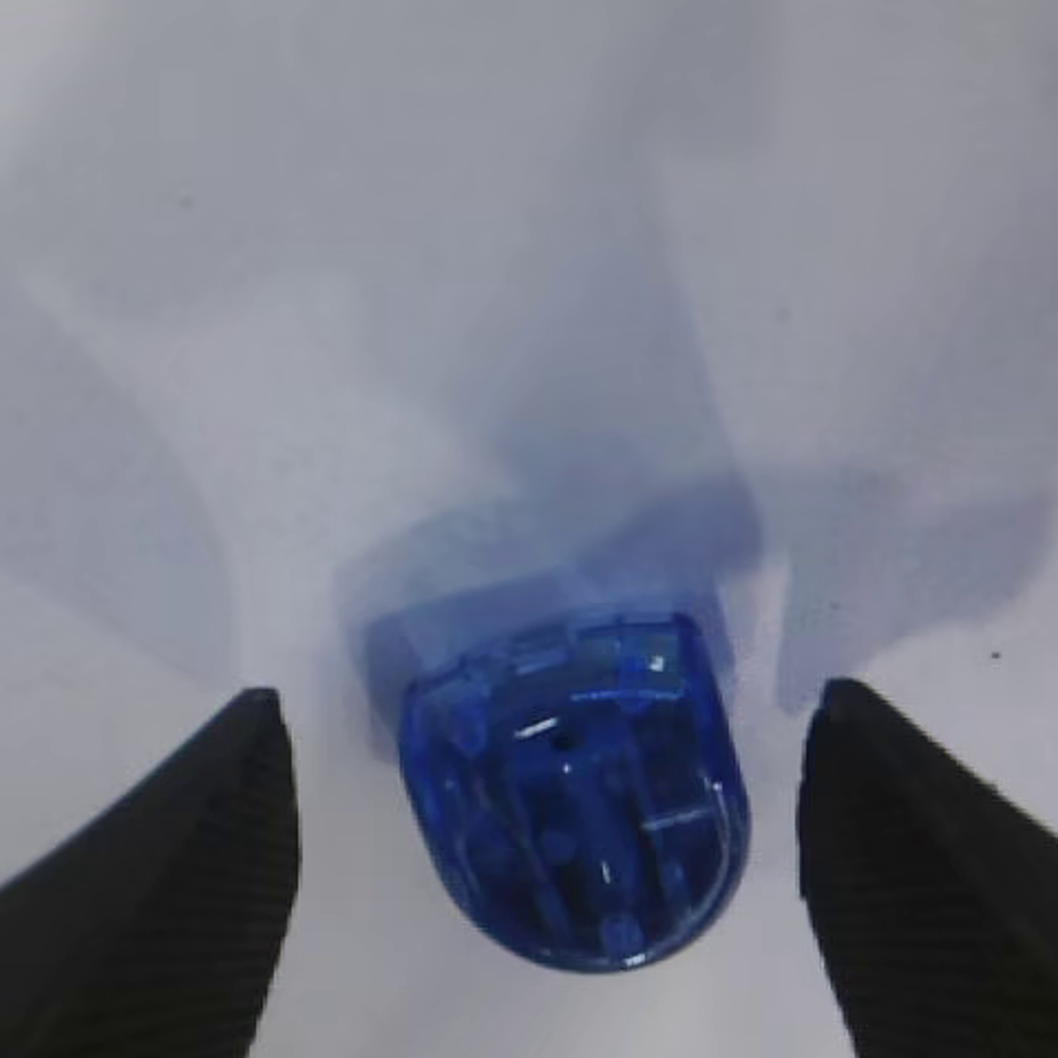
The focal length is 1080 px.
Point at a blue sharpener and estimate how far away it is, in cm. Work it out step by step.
Position in the image: (573, 783)
Opposite edges: (528, 625), (629, 968)
Apparent span = √((629 − 528)² + (968 − 625)²) = 358 px
Real span ≈ 4.1 cm
Distance from the camera = focal length × real span ÷ apparent span = 1080 × 4.1 ÷ 358 = 12.4 cm
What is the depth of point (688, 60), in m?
0.107
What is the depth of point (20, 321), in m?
0.116
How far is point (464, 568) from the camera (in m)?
0.127
